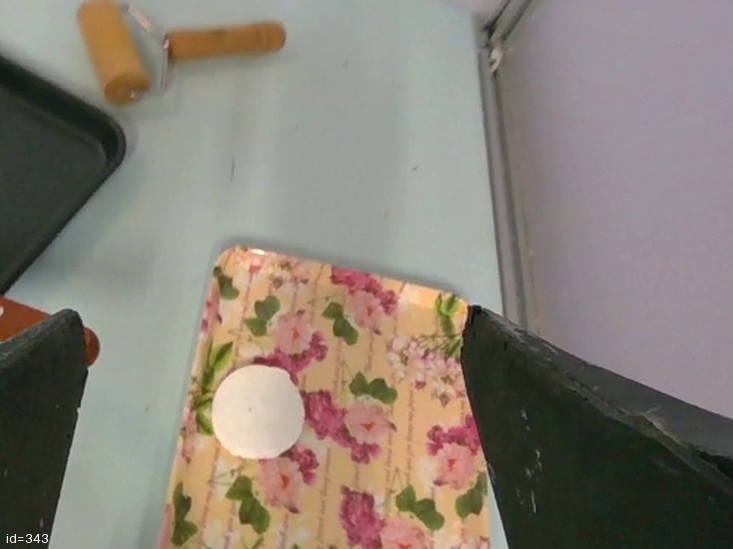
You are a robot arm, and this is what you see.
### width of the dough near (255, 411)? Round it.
7 centimetres

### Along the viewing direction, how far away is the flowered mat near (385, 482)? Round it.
43 centimetres

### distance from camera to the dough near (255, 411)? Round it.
43 centimetres

